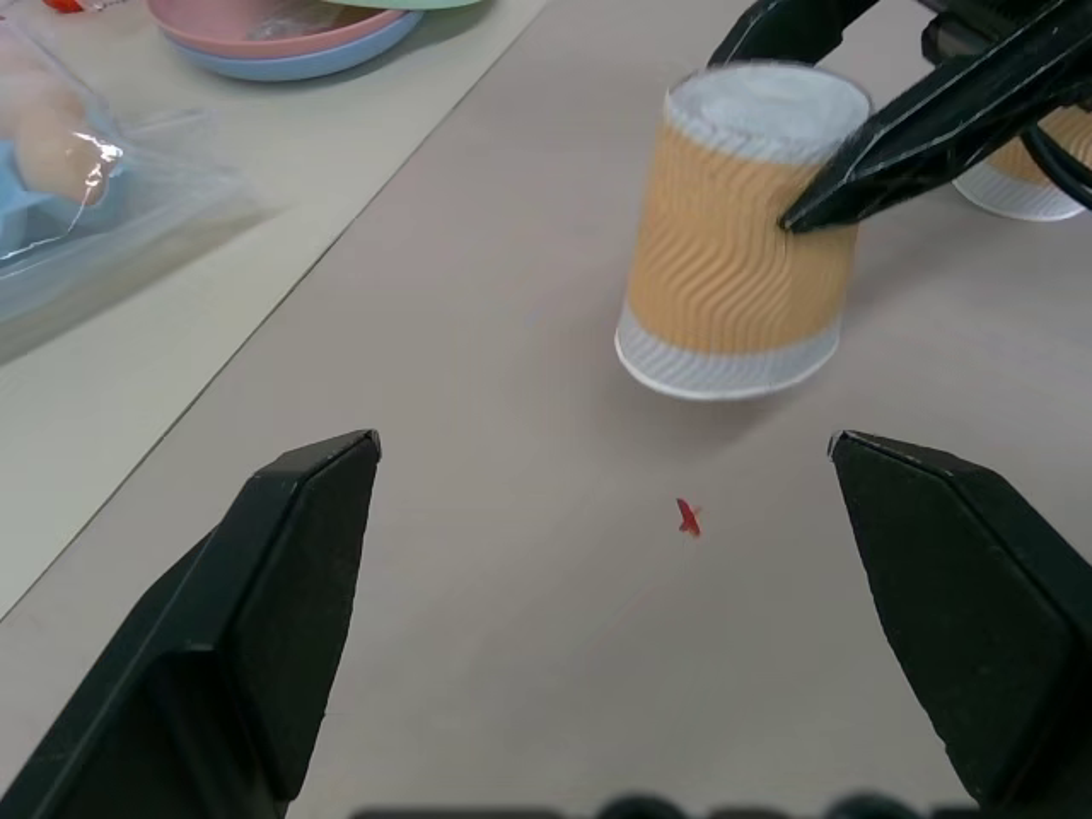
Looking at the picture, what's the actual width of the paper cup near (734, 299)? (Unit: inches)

I'd say 2.5 in.

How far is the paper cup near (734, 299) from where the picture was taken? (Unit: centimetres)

Roughly 20.2 cm from the viewpoint.

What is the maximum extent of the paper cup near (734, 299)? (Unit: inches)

I'd say 4.0 in.

